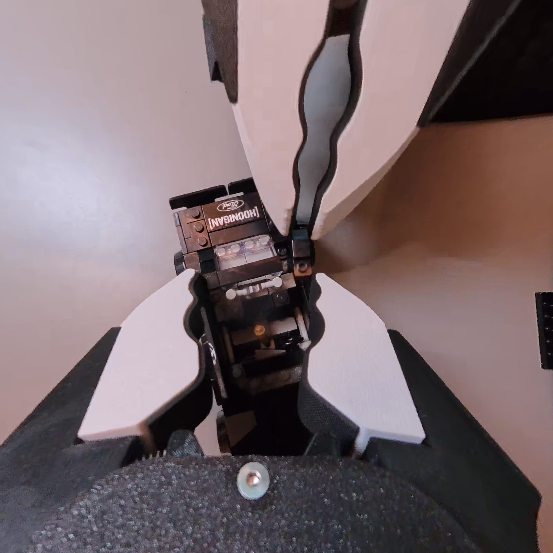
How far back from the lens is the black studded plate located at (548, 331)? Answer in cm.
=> 18.4 cm
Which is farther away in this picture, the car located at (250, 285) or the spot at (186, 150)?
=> the spot at (186, 150)
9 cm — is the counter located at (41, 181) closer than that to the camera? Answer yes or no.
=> no
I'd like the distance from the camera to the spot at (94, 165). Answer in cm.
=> 17.3 cm
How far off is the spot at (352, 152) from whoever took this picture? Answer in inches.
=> 4.1 in
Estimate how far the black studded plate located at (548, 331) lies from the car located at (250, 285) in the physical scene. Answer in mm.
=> 195 mm
